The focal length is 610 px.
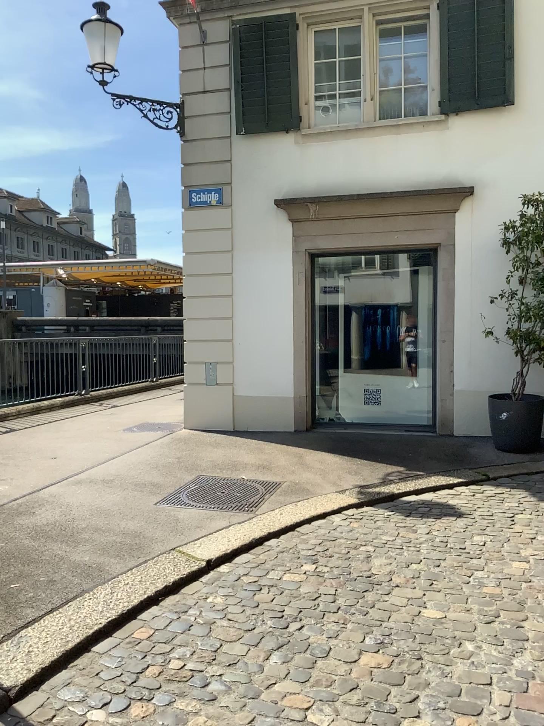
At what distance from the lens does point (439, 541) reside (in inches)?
151

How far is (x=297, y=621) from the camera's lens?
293 centimetres

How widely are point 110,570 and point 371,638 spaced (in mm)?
1539

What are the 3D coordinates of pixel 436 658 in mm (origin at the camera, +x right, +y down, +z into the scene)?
(688, 1252, 2553)

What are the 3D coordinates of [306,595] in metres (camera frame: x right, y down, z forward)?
(0.17, 1.24, 3.20)

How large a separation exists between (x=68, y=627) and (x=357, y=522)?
2.12 meters

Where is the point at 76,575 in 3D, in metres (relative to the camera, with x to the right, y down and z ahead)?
(-1.09, 1.19, 3.36)

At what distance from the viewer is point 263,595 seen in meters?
3.22

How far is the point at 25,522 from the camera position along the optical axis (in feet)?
13.4

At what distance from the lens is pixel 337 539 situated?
401 centimetres

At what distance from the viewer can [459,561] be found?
3.50 m

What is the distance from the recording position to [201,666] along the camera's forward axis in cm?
259

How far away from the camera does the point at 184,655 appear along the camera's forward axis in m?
2.68

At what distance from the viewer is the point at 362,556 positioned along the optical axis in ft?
12.1
